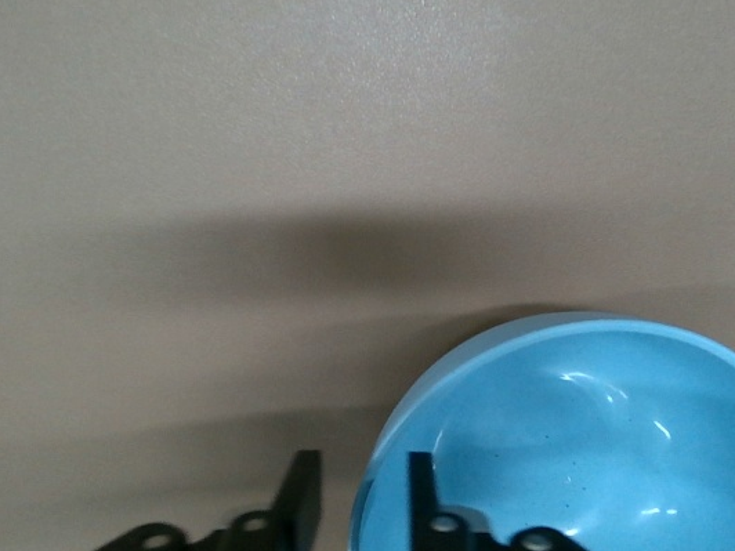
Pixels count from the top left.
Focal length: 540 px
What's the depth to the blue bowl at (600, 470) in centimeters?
Close to 19.2 centimeters.
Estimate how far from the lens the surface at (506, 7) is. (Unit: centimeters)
16.4 centimeters from the camera.
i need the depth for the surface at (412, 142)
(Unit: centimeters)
17.4 centimeters or so.
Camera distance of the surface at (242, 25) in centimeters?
The camera is 16.7 centimeters from the surface at (242, 25).
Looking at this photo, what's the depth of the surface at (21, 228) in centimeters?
I'd say 18.3 centimeters.
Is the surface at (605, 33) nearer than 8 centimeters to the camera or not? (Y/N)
N.
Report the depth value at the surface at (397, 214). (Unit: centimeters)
About 18.0 centimeters from the camera.
